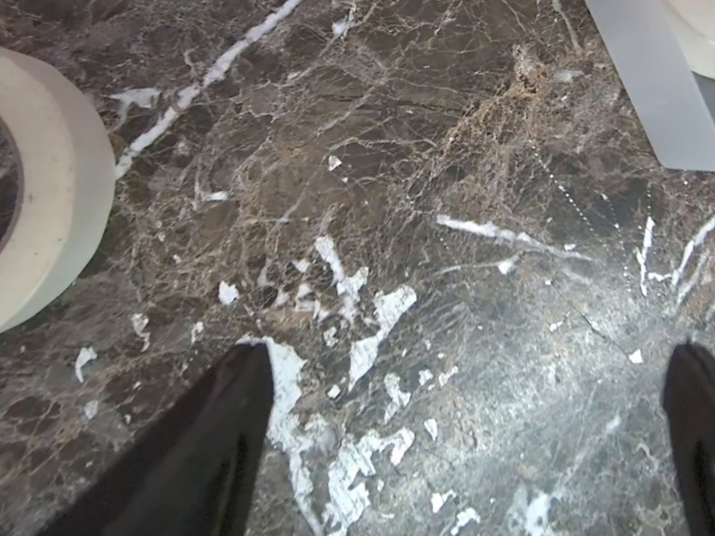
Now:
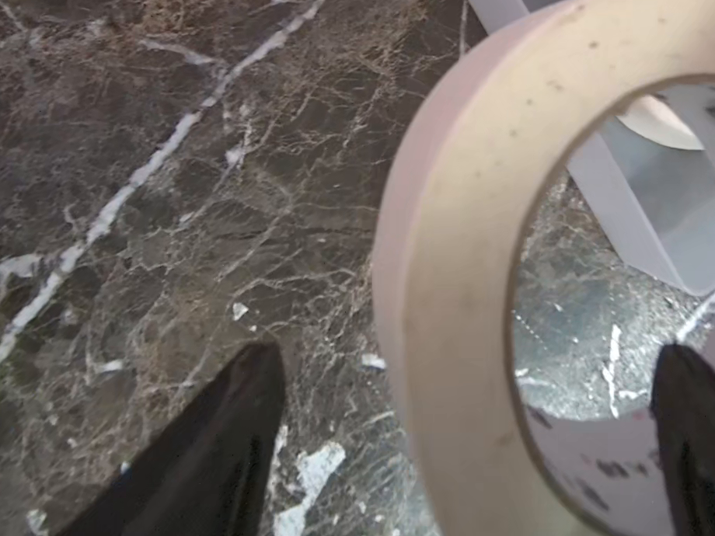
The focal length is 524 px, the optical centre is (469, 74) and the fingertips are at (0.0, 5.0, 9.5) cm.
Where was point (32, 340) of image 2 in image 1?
[147, 164]
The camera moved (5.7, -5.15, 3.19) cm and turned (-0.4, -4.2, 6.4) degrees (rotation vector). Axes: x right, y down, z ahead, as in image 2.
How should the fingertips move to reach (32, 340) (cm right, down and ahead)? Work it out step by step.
Same point in image 1: (147, 164)
Lens distortion: small
Corrected for the turn = (147, 164) rotated by (0.4, 4.2, -6.4) degrees = (209, 189)
Shift in x = 209 − 32 = 177 px
Pixels from centre = 209 − 469 = -260 px
Depth = (focal length × move right − pixels from centre × move ahead) / shift = (524 × 5.7 − (-260) × 3.19) / 177 = (2986.8 − (-829.4)) / 177 = 3816.2 / 177 = 21.6 cm
Right of the camera ≈ -18.1 cm
Down from the camera ≈ 10.3 cm
From the fingertips = (right, down, depth) − fingertips = (-18.1, 10.3, 21.6) − (0.0, 5.0, 9.5) = (-18.1, 5.3, 12.1) cm
Would closing now pinch that exact spot? no
